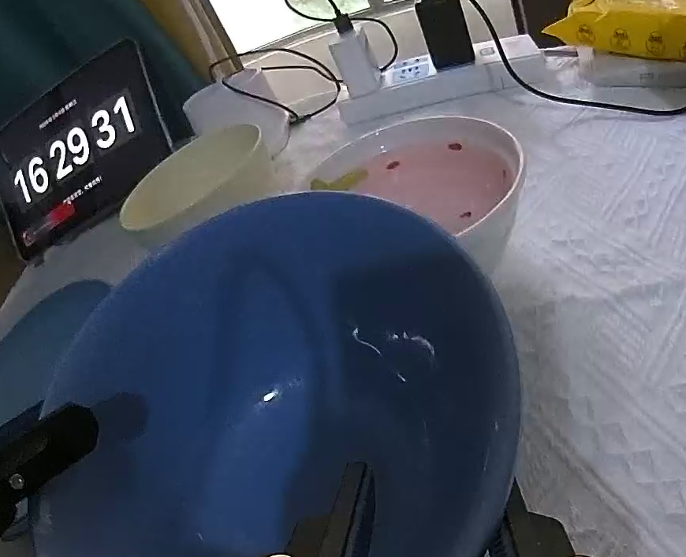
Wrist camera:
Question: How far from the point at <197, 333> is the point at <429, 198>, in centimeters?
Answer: 14.7 cm

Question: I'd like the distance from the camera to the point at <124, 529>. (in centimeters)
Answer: 14.5 cm

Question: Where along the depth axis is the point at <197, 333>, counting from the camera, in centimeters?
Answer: 19.0 cm

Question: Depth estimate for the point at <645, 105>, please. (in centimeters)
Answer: 29.4 cm

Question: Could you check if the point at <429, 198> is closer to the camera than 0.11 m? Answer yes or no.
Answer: no

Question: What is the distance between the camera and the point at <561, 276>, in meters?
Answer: 0.216 m

